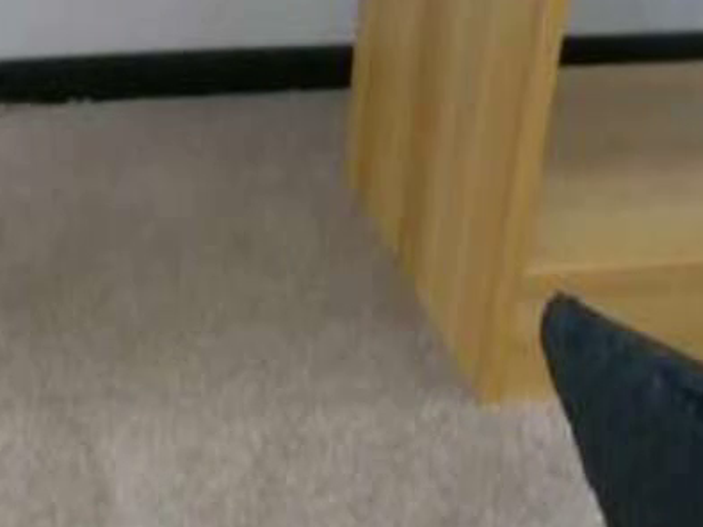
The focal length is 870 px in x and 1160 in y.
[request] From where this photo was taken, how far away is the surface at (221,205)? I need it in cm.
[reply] 97.0 centimetres
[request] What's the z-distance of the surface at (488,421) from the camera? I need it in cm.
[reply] 72.5 centimetres
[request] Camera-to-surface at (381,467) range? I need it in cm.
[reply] 66.5 centimetres
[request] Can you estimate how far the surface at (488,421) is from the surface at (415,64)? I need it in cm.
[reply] 26.6 centimetres
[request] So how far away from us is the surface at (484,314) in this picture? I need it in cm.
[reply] 72.9 centimetres
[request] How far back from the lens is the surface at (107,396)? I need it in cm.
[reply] 68.4 centimetres
